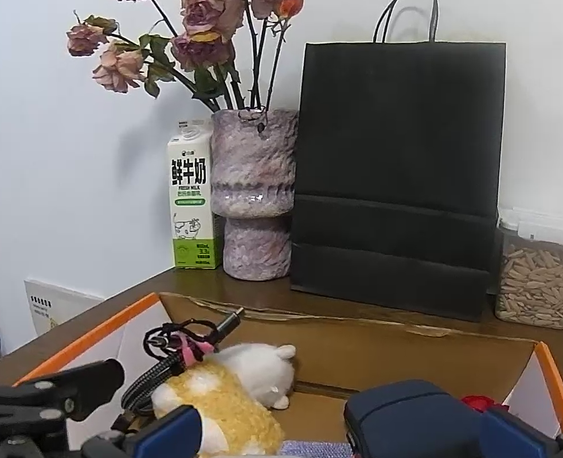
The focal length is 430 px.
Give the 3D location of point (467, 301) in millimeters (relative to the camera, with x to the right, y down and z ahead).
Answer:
(216, 80, 458)

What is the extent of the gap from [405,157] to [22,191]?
1091 mm

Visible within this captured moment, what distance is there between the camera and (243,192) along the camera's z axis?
0.571 meters

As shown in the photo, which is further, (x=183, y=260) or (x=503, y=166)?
(x=183, y=260)

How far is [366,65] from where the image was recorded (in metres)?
0.483

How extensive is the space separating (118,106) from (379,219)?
61.9 centimetres

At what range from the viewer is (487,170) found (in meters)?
0.423

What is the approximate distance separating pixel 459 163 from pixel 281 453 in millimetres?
358

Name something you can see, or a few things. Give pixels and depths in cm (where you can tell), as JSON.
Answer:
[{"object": "coiled black cable", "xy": [158, 376]}, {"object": "dark blue zip case", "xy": [410, 428], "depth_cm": 19.3}]

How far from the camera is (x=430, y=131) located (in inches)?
17.89

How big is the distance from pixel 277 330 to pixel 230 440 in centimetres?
13.1

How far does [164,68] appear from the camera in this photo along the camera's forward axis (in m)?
0.560

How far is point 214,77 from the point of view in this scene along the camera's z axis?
57.3 centimetres

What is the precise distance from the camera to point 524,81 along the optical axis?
48.1 centimetres

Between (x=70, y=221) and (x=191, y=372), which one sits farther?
(x=70, y=221)

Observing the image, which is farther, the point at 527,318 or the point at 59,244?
the point at 59,244

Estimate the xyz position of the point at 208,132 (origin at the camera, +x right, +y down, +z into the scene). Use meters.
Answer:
(-0.113, -0.150, 0.639)

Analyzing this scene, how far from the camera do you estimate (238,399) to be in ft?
0.818
